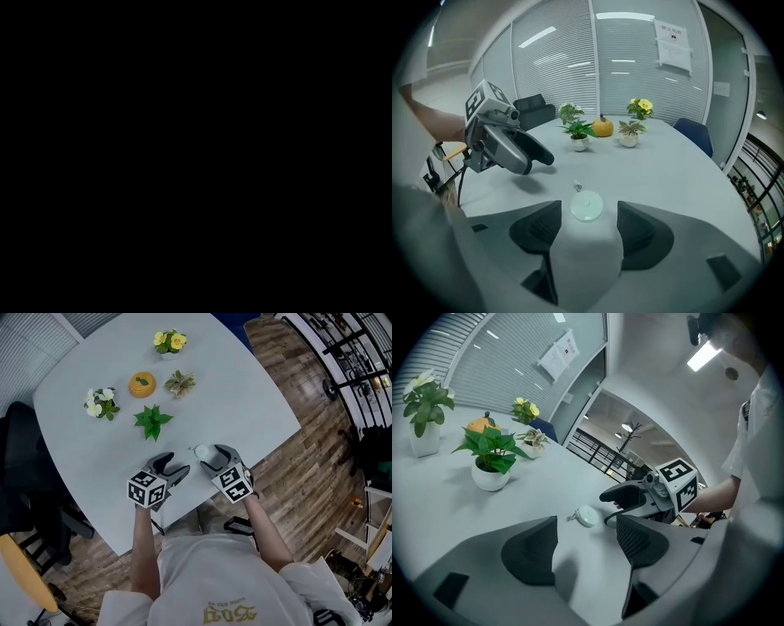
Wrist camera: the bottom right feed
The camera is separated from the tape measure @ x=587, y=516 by 7 inches.
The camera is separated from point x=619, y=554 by 5 inches.
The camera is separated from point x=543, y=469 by 10 inches.
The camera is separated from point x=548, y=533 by 3 inches.
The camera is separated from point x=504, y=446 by 4 inches.
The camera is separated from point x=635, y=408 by 68 inches.
